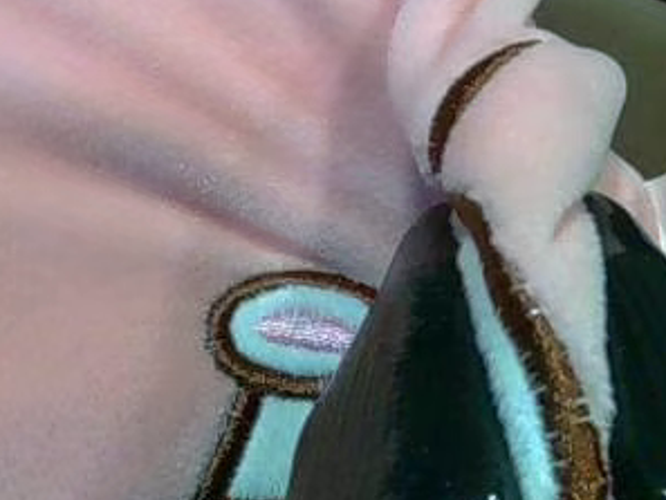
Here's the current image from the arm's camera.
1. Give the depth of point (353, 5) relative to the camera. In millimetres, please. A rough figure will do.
115
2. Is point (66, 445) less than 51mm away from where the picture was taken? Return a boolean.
false
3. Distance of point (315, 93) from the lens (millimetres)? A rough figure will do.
116
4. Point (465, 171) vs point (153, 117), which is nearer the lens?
point (465, 171)
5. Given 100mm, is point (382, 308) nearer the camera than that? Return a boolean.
true
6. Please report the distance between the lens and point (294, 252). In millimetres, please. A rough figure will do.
115
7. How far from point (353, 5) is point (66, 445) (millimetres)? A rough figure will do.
61
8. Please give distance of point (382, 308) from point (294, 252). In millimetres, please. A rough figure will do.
40
